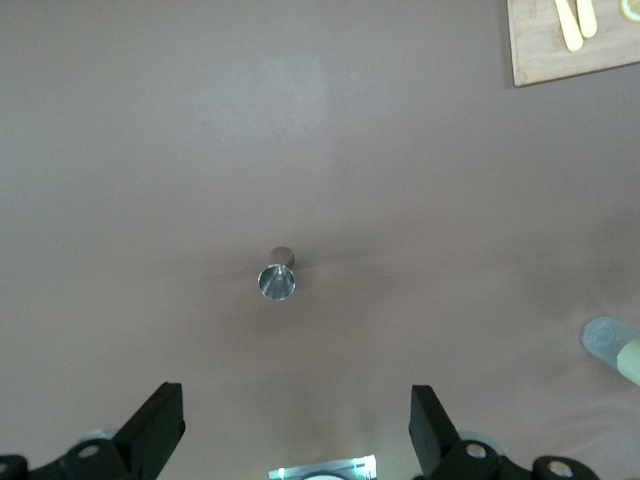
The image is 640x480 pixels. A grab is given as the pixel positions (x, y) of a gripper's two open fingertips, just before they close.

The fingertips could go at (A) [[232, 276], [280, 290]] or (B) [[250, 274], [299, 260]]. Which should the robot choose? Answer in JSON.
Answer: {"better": "B", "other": "finger_hits_object"}

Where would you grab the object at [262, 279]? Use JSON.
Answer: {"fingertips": [[253, 272], [303, 279]]}

